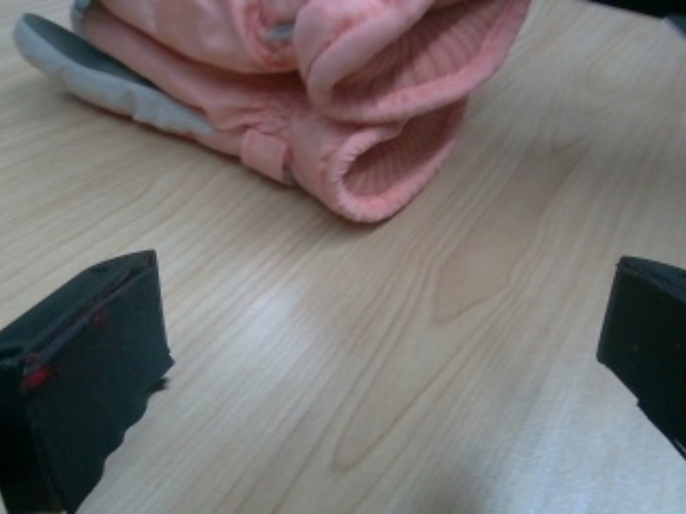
In this image, the depth of the spot at pixel (350, 97) is roughly 15.4 cm.
Taking depth into account, the spot at pixel (511, 485) and the spot at pixel (592, 125) are 20.6 cm apart.
The spot at pixel (511, 485) is at a depth of 12.1 cm.
Between the spot at pixel (288, 303) and the spot at pixel (592, 125), the lens is nearest to the spot at pixel (288, 303).
The range from the camera to the spot at pixel (63, 78) is 22.1 cm.
The depth at the spot at pixel (429, 350) is 14.8 cm.
The picture puts the spot at pixel (166, 24) at a depth of 18.0 cm.
Going straight from the spot at pixel (166, 24) to the spot at pixel (288, 303) covers 12.0 cm.
